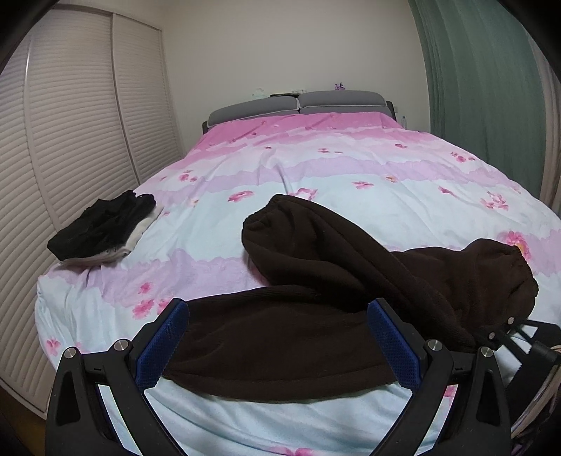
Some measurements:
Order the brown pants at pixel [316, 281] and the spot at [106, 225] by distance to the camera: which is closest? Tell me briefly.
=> The brown pants at pixel [316, 281], it seems.
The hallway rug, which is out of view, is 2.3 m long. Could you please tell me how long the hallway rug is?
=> 2.3 m
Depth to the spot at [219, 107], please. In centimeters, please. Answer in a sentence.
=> It's about 202.0 cm away.
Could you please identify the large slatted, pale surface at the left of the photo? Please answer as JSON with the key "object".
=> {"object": "wardrobe or closet doors"}
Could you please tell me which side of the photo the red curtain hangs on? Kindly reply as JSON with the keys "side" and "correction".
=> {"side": "right", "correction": "The curtain is green, not red."}
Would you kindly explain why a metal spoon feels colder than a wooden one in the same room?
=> Metal conducts heat away from your hand faster than wood does.
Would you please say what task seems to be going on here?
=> Handling or folding clothing
